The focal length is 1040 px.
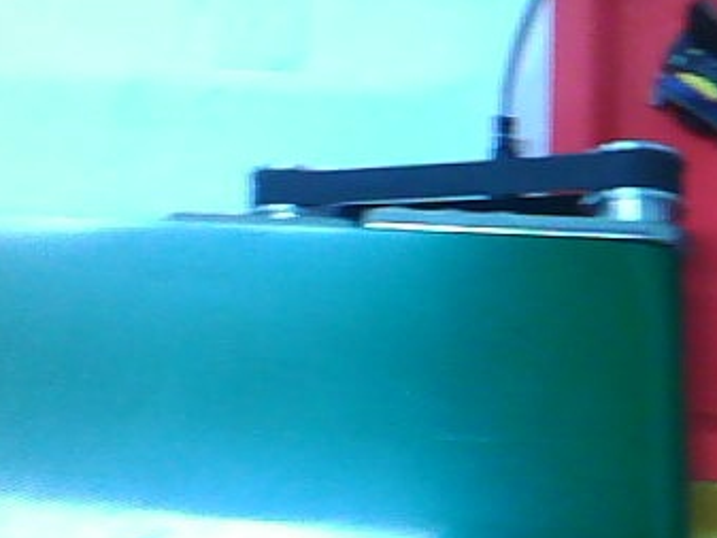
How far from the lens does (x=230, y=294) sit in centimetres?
26.0

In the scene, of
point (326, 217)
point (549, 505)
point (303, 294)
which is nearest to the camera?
point (549, 505)

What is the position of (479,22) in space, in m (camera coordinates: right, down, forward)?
(0.041, -0.083, 0.359)

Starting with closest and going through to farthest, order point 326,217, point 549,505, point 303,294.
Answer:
point 549,505, point 303,294, point 326,217

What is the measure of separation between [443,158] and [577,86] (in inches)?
2.07

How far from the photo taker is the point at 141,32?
0.370 m

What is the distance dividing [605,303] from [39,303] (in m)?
0.138

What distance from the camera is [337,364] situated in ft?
0.827

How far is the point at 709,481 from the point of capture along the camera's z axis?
274 millimetres

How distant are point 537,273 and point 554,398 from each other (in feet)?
0.103

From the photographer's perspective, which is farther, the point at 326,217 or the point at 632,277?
the point at 326,217

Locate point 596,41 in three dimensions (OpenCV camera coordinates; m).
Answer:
(0.073, -0.070, 0.322)

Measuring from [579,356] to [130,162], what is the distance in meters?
0.175

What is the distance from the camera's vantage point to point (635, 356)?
0.246 m

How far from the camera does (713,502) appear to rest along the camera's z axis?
0.285 m

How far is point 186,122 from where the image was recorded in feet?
1.174

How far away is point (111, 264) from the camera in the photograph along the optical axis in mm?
265

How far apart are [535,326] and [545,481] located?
37mm

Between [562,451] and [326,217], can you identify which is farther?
[326,217]

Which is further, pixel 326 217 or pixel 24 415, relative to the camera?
pixel 326 217

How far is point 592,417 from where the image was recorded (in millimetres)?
242

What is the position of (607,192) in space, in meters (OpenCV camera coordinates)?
(0.063, -0.019, 0.261)
